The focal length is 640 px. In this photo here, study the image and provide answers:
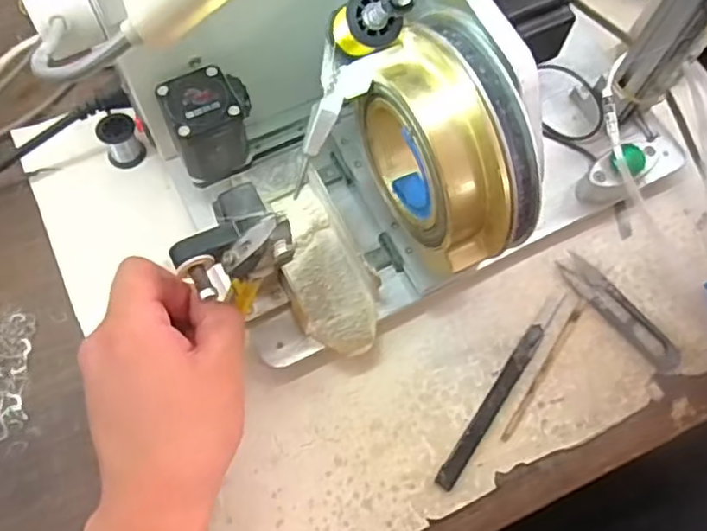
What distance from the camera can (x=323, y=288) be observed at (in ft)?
1.412

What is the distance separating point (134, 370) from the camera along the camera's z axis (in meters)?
0.304

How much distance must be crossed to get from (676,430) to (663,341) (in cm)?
6.0

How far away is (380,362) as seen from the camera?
0.439 m

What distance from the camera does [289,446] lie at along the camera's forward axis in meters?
0.414

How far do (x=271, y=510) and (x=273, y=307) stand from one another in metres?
0.127

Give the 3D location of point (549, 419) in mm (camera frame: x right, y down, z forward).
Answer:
(130, 103, 428)

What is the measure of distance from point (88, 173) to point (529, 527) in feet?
1.421

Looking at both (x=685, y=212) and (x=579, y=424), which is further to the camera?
(x=685, y=212)

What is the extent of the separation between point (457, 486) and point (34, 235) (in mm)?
339

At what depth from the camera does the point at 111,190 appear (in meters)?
0.473

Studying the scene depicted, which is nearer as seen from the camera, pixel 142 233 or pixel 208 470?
pixel 208 470

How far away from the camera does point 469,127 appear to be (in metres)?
0.282

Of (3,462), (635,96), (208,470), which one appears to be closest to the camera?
(208,470)

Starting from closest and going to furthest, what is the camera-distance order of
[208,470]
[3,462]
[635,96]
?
[208,470]
[3,462]
[635,96]

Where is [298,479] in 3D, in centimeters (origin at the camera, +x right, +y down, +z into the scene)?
(-3.5, 13.6, 40.8)

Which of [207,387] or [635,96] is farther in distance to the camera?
[635,96]

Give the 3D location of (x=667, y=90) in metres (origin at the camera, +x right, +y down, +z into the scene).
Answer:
(0.233, -0.130, 0.478)

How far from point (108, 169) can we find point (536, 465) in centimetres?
36.8

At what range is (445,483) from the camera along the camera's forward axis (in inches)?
16.05

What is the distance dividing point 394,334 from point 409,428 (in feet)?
0.211

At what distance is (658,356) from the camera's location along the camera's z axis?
0.446m

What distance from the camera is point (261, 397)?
1.379 feet
